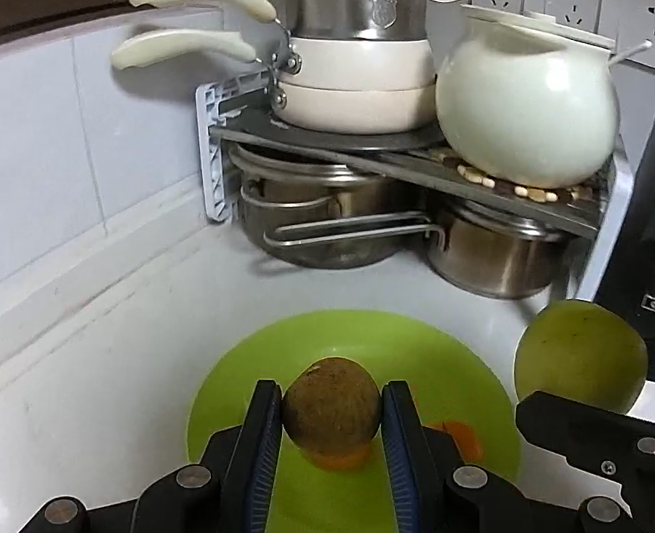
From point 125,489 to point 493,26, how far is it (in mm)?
401

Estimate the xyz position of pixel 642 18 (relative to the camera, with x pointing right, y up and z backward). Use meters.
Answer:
(0.328, 0.263, -0.328)

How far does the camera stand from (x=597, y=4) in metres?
0.350

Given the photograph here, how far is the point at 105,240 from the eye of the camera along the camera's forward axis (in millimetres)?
404

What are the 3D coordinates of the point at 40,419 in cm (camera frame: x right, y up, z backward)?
(-22.3, -11.6, -28.0)

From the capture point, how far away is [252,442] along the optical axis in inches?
3.53

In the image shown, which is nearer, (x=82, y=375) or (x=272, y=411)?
(x=272, y=411)

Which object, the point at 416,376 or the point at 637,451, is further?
the point at 416,376

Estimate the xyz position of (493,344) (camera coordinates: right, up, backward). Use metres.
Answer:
(0.144, -0.067, -0.366)

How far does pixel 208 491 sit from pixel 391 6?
0.395 meters

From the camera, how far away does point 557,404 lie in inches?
4.62

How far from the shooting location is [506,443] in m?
0.261

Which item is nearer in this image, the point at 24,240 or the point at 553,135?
the point at 553,135

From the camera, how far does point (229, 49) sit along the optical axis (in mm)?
358

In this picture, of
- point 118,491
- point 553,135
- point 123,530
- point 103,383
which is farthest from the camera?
point 103,383

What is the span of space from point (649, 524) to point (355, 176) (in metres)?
0.342

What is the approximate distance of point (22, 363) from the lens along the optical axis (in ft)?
1.059

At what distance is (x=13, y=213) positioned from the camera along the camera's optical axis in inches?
12.27

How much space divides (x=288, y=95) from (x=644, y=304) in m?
0.364

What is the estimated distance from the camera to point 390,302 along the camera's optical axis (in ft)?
1.352

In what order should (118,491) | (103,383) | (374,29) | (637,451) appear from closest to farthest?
1. (637,451)
2. (118,491)
3. (103,383)
4. (374,29)

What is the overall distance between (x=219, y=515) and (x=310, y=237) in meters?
0.311

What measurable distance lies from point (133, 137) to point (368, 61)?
235 mm
